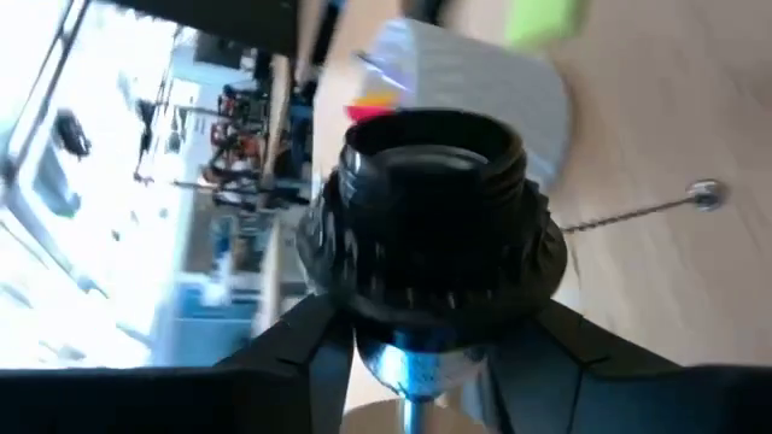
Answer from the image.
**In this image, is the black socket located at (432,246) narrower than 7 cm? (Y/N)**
Y

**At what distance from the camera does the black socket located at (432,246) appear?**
Around 2.8 in.

